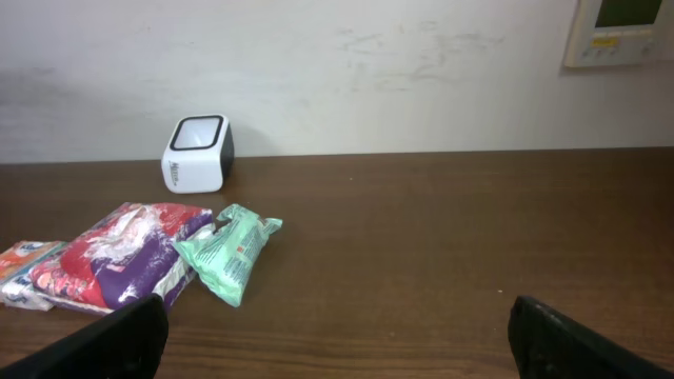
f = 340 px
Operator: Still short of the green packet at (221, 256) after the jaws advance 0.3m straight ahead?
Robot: No
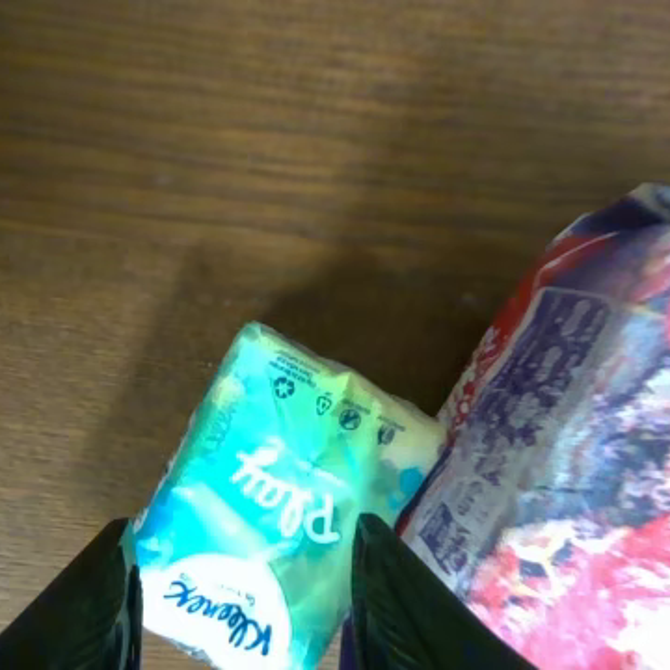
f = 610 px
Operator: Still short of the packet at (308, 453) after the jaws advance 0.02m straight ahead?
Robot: Yes
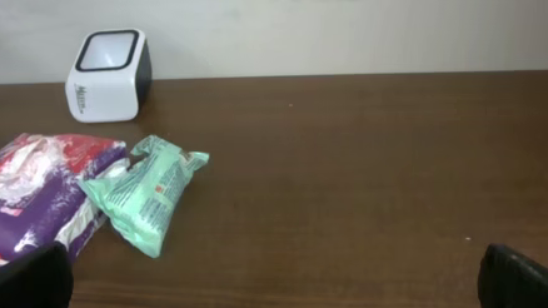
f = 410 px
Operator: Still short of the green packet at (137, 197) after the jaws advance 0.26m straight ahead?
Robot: No
